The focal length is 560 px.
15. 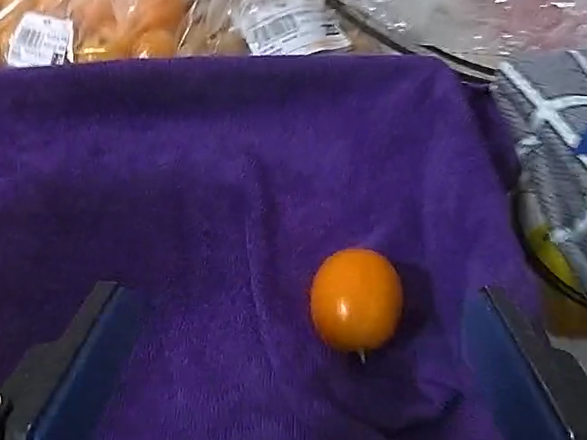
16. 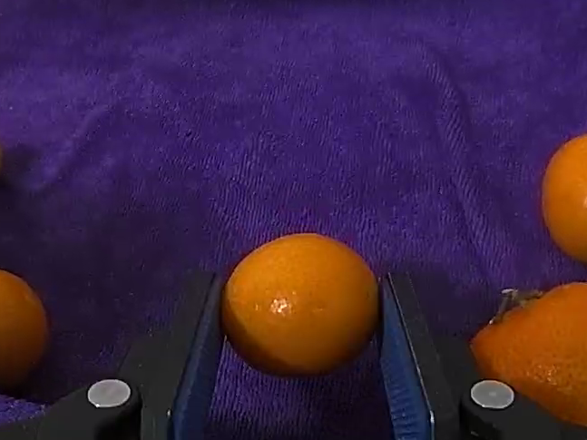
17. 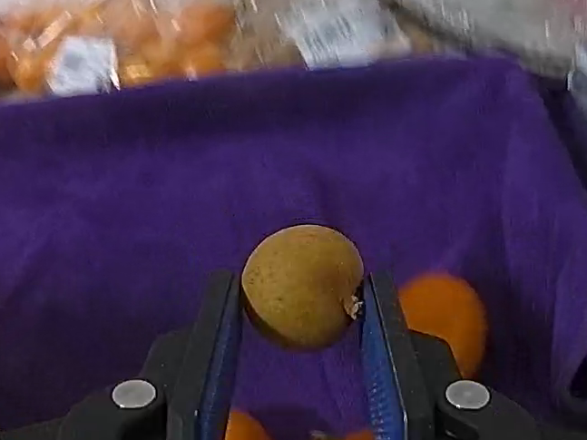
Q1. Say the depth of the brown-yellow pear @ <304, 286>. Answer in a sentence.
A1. Looking through the camera, the brown-yellow pear @ <304, 286> is about 11.1 cm away.

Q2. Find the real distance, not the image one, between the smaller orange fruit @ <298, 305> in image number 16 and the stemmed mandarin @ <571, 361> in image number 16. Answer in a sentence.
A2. A string stretched from the smaller orange fruit @ <298, 305> in image number 16 to the stemmed mandarin @ <571, 361> in image number 16 would measure 5.3 cm.

